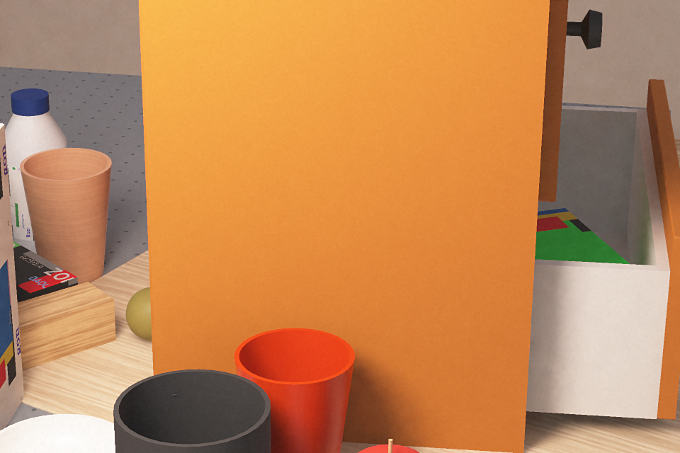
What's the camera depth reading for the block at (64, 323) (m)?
approx. 1.27 meters

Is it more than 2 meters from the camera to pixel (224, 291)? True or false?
false

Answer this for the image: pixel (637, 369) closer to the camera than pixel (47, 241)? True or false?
true

